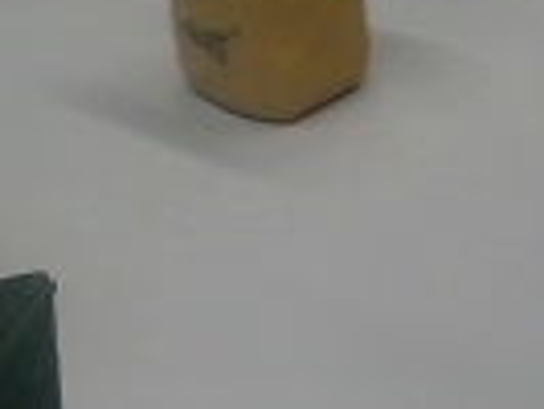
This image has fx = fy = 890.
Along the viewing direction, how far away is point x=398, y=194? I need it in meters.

Approximately 0.312m

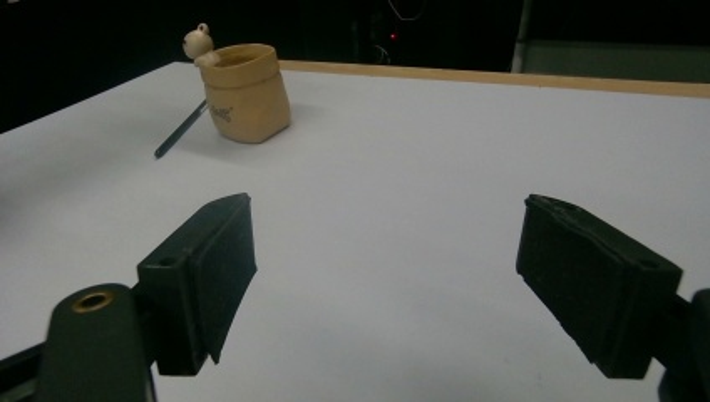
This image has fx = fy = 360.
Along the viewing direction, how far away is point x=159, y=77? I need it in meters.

Approximately 0.576m

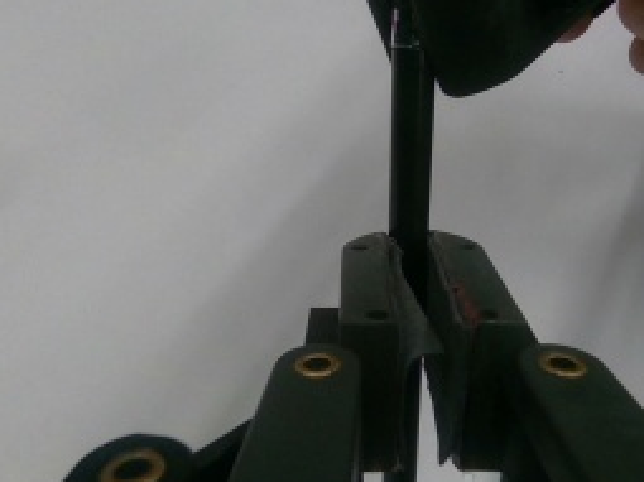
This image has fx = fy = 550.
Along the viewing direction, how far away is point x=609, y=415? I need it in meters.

Approximately 0.061m

